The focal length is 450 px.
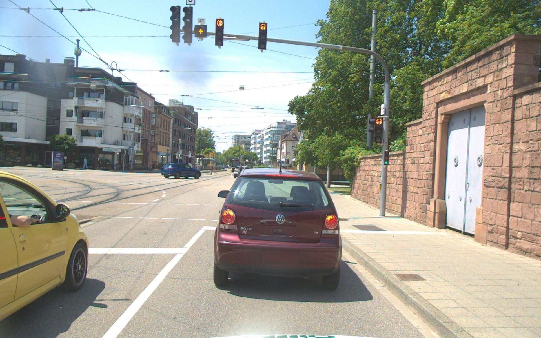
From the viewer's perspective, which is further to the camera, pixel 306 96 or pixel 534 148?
pixel 306 96

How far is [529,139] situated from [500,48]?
2098mm

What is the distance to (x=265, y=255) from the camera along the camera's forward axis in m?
5.28

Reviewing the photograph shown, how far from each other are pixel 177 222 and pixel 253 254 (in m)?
6.81

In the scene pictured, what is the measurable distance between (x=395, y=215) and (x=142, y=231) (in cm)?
847

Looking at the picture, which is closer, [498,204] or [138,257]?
[138,257]

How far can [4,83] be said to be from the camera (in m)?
64.0

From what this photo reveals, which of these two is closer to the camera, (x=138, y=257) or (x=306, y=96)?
(x=138, y=257)

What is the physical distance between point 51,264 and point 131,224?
6848mm

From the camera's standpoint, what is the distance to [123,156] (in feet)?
229

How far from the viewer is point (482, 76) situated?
979 centimetres

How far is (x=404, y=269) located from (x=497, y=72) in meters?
4.87

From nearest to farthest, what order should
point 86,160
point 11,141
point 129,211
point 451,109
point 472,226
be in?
1. point 472,226
2. point 451,109
3. point 129,211
4. point 11,141
5. point 86,160

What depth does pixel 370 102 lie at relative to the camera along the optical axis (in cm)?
2394

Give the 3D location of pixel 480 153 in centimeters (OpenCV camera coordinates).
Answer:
(470, -27, 1042)

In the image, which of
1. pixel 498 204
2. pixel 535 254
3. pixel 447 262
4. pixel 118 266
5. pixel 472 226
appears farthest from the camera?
pixel 472 226

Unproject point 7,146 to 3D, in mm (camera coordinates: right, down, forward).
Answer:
(-37697, -2623, 64033)

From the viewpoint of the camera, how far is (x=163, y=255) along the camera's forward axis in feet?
24.6

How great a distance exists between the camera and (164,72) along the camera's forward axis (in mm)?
21265

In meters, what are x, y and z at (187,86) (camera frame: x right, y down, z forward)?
(-8.19, -7.10, 42.63)

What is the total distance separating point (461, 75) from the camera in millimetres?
10909

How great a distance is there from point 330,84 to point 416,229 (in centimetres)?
1385

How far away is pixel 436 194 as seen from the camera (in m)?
12.3
